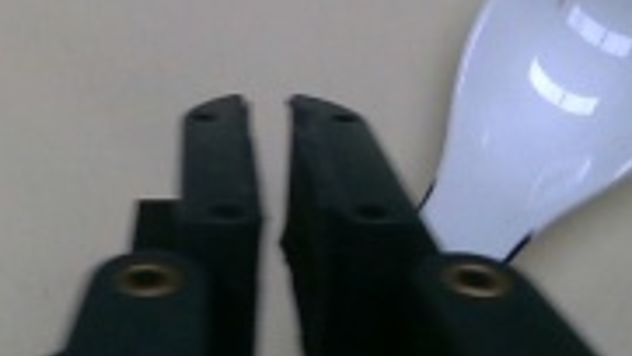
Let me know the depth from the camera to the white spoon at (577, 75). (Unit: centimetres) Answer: 15.9
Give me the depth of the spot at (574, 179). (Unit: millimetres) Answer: 152
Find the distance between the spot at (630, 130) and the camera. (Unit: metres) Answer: 0.156
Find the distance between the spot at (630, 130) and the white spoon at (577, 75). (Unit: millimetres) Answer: 14
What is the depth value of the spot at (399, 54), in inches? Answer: 6.7
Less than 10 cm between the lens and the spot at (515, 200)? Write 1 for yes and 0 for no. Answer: 0
